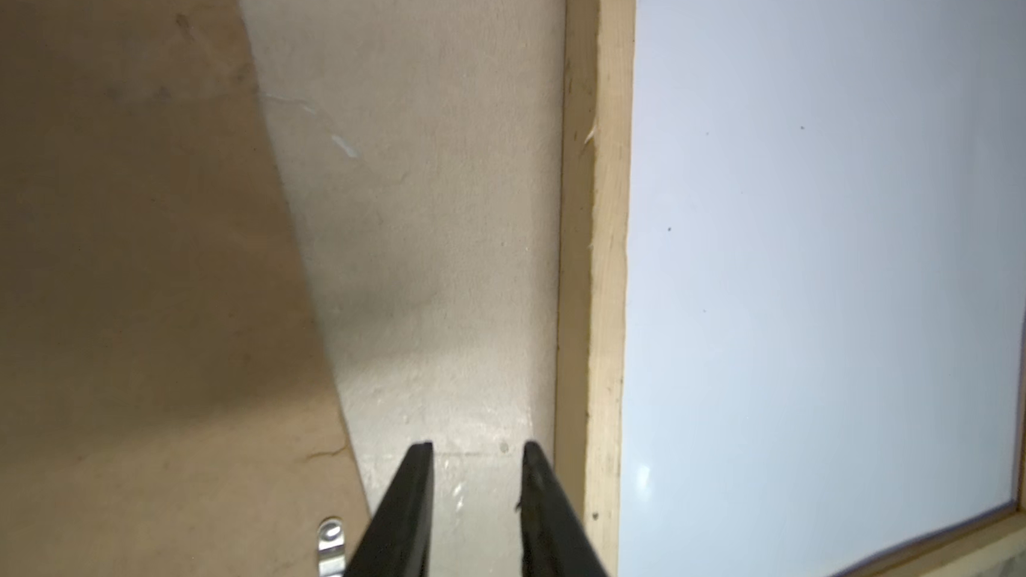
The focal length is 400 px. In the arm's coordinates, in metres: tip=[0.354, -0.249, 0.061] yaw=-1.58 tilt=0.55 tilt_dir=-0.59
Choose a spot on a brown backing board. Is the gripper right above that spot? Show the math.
Brown backing board: pixel (76, 261)
Where the gripper would land: (428, 392)
Offset right in the picture ≈ -0.093 m
Offset up in the picture ≈ 0.045 m
Picture right, in the arm's axes = (cos(yaw), sin(yaw)) = (cos(-1.58), sin(-1.58)) = (-0.009, -1.000)
Picture up, in the arm's axes = (-sin(yaw), cos(yaw)) = (1.000, -0.009)
Move = offset right · picture right + offset up · picture up = -0.093 · (-0.009, -1.000) + 0.045 · (1.000, -0.009) = (0.046, 0.093) m
New position = tip + move = (0.354, -0.249) + (0.046, 0.093) = (0.400, -0.156) m
Length of the move = √(0.046² + 0.093²) = 0.104 m
Lined up (within 0.02 m)? 0.104 ≥ 0.02, so no
